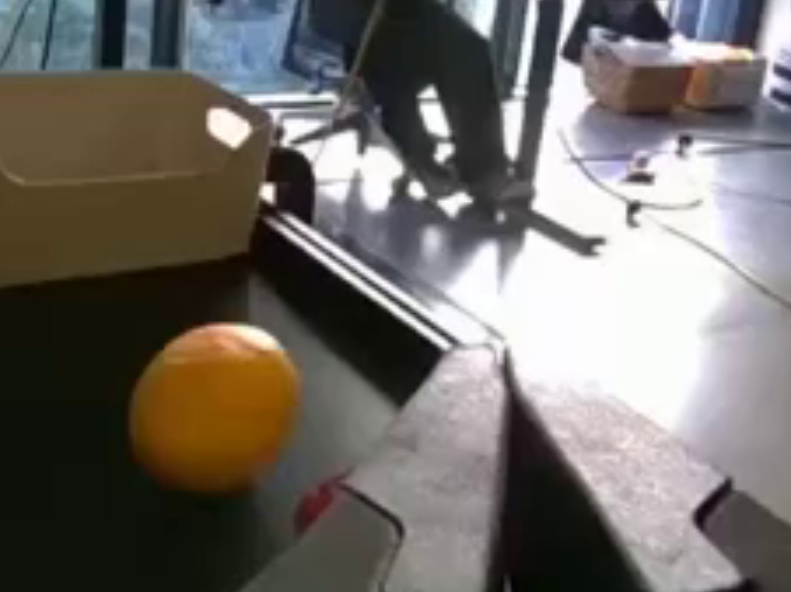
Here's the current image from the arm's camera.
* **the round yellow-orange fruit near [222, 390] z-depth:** 401 millimeters
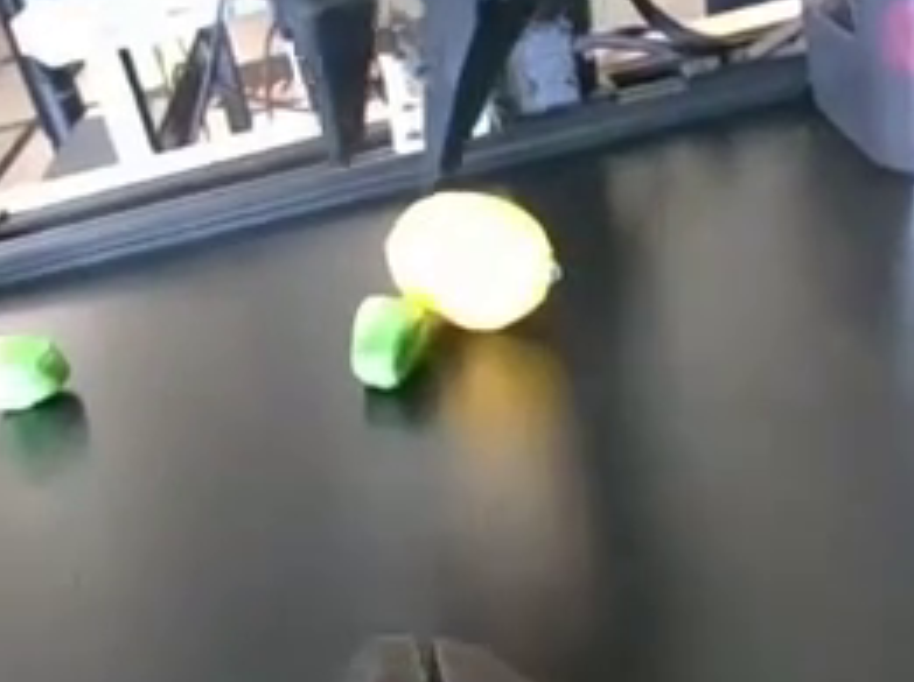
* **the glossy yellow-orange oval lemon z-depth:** 422 millimeters
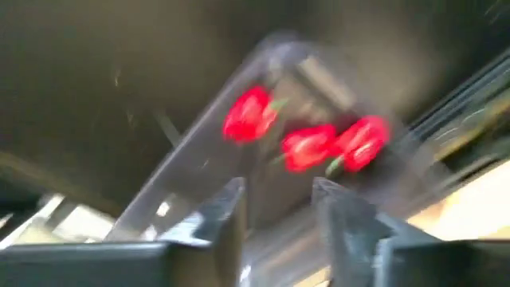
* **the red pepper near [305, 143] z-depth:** 201 millimeters
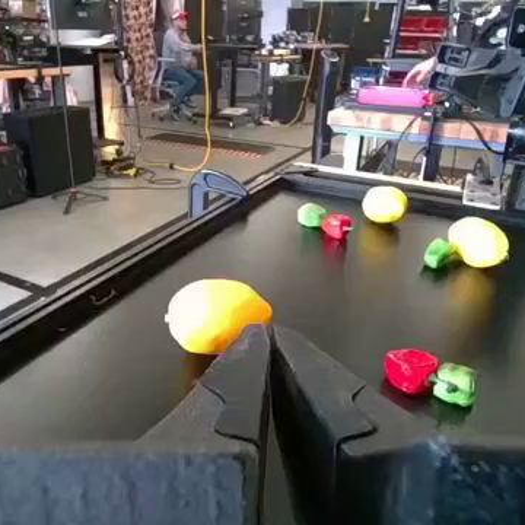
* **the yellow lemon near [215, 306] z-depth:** 344 millimeters
